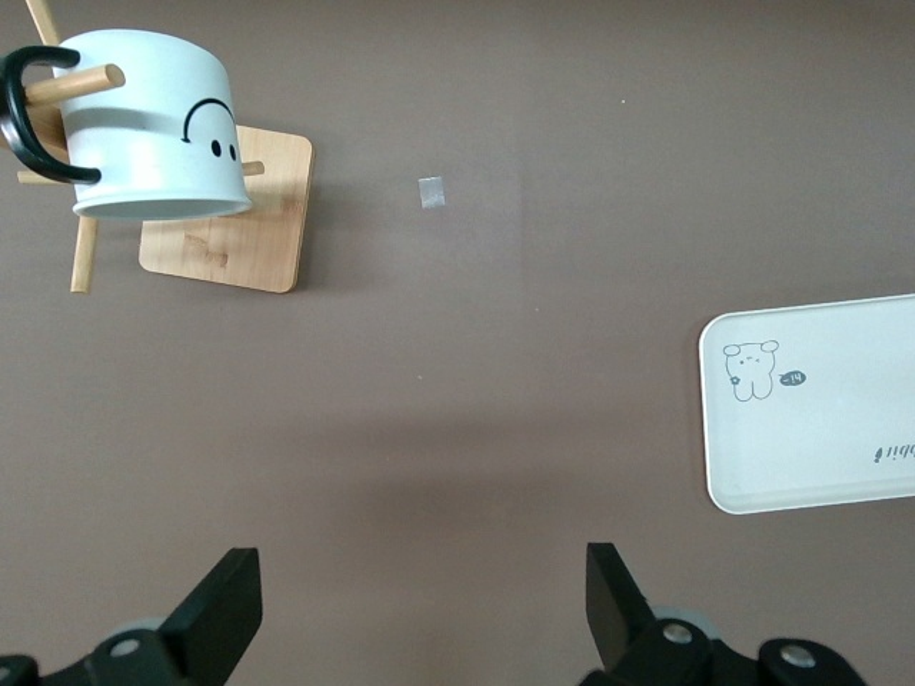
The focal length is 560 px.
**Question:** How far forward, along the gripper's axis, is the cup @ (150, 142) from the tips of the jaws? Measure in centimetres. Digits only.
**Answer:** 13.1

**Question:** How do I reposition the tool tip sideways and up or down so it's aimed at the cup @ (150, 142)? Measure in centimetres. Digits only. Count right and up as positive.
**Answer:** [-14.9, 15.7]

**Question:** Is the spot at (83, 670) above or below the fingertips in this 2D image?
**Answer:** below

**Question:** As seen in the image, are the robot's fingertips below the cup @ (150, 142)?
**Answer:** yes

